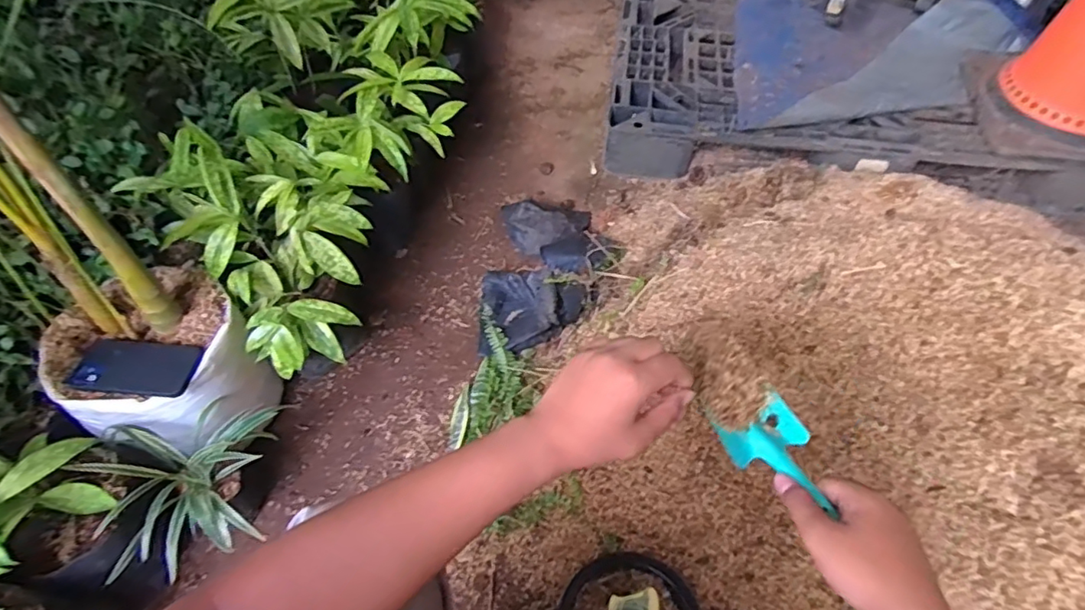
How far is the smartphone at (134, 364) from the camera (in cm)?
74.2
